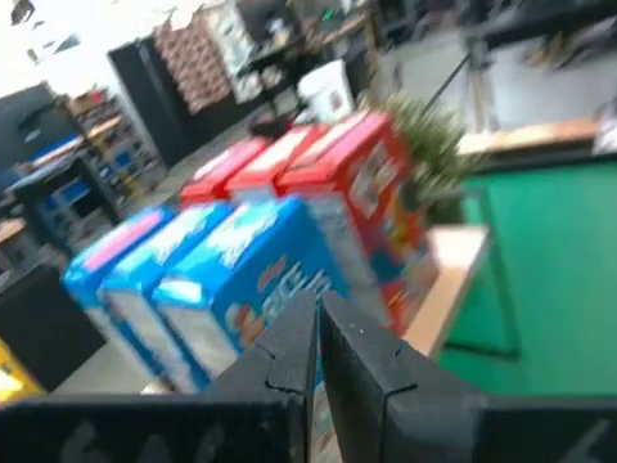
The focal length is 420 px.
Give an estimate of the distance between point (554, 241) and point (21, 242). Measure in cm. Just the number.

286.2

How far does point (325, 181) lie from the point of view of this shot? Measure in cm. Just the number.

22.3

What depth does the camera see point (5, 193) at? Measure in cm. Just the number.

264.2

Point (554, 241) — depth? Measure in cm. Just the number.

51.6

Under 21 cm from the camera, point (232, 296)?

yes

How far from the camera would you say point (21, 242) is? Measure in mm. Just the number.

2467

